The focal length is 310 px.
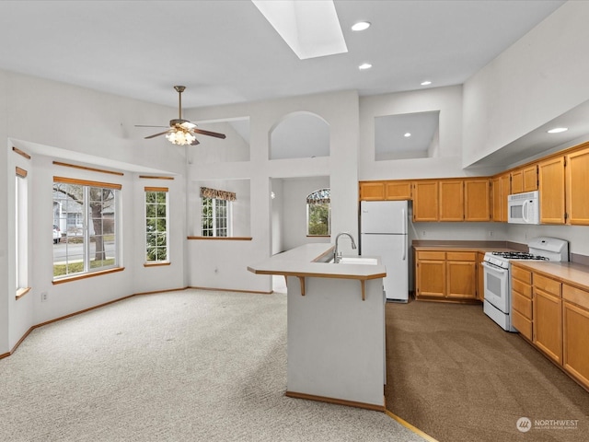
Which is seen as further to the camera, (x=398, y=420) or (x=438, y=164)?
(x=438, y=164)

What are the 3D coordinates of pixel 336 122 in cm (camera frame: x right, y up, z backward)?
(70, 163, -514)

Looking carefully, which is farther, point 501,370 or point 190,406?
point 501,370

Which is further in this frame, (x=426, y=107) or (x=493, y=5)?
(x=426, y=107)

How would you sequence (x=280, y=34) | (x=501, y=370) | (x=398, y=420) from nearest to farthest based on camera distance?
(x=398, y=420), (x=501, y=370), (x=280, y=34)

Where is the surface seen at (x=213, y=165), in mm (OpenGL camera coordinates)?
(-1529, 1045, -5793)

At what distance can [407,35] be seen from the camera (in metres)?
3.37

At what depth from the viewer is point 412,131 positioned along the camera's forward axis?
7535 mm

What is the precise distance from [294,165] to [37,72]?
3.58 metres

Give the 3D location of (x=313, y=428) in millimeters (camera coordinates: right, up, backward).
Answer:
(124, -1361, -2023)

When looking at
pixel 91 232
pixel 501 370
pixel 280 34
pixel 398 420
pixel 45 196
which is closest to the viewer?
pixel 398 420

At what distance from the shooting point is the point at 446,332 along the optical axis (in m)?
3.65

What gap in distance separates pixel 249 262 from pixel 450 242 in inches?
139

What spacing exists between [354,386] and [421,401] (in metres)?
0.53

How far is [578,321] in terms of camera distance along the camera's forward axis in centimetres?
243

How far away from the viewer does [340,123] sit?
5125 mm

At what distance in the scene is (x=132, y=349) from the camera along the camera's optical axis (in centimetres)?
329

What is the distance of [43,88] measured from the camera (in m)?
3.71

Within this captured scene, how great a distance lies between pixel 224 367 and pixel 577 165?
384 centimetres

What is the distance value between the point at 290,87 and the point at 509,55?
285cm

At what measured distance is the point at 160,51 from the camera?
137 inches

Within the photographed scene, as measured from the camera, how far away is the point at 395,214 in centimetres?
493

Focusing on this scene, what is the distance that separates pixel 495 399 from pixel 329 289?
151 cm
